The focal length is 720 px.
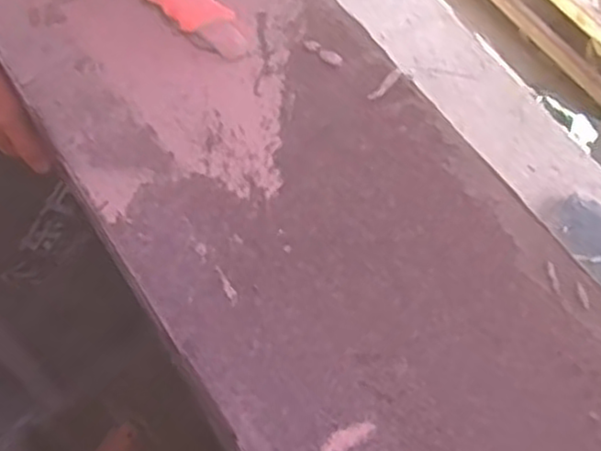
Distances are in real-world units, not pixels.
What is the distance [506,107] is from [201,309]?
784mm

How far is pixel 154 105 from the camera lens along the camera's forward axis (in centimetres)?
48.5

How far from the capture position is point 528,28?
214.6cm

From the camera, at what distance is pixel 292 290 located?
0.418 metres

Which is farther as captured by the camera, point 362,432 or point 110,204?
point 110,204

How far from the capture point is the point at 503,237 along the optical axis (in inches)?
17.14

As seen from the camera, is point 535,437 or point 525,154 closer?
point 535,437

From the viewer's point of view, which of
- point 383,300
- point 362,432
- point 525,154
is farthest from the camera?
point 525,154

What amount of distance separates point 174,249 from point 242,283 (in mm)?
47

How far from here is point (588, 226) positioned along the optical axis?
95.2 centimetres

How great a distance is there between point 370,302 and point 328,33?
20.6cm

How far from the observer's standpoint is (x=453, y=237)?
0.435 m

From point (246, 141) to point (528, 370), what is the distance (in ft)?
0.732

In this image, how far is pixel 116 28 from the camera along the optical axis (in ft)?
1.716

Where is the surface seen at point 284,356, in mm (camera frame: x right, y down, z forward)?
(-9, 74, 398)

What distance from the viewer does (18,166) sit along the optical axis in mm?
903

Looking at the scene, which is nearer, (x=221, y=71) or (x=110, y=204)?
(x=110, y=204)

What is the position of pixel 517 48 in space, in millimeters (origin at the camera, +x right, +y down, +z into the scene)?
(659, -534, 2266)

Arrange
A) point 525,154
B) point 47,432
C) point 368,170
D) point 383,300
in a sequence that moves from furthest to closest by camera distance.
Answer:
point 47,432
point 525,154
point 368,170
point 383,300

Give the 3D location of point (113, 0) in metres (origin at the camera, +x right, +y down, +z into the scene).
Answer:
(-0.137, -0.163, 0.539)

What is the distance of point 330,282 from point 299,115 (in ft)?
0.406

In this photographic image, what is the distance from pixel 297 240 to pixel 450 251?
3.58 inches

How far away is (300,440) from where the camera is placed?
37.3cm
